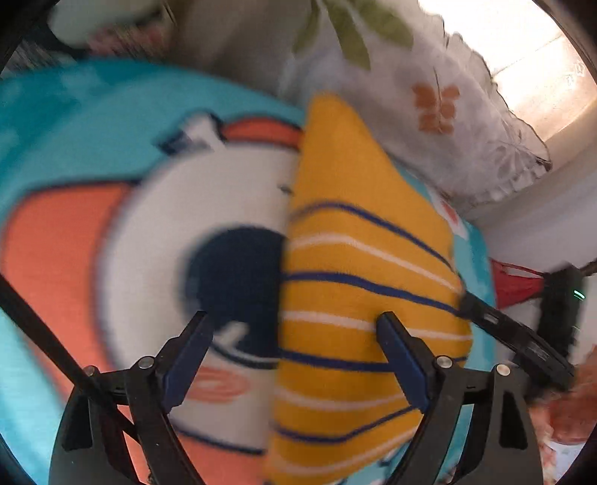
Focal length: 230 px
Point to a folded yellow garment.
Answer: 358,299
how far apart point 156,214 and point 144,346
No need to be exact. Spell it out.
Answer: seventy-eight millimetres
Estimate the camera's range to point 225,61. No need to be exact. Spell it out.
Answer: two hundred five millimetres
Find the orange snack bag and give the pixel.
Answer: not in view
